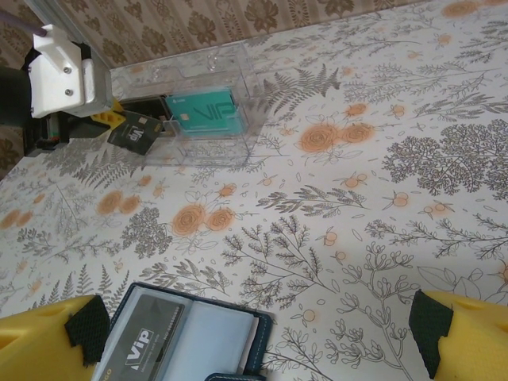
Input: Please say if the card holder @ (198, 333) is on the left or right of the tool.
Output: Left
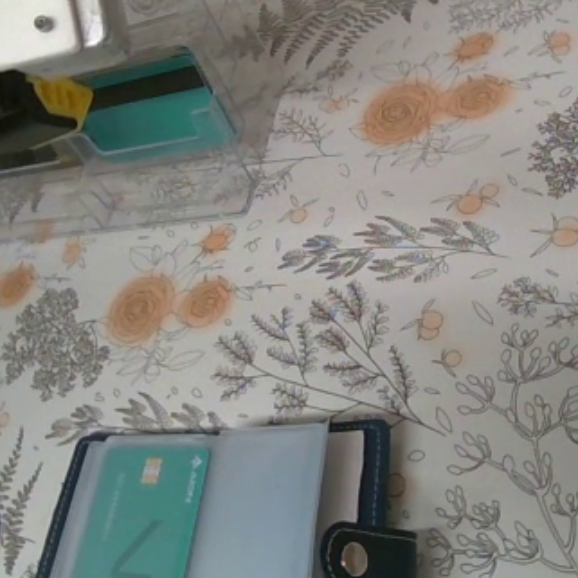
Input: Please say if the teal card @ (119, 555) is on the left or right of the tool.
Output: Left
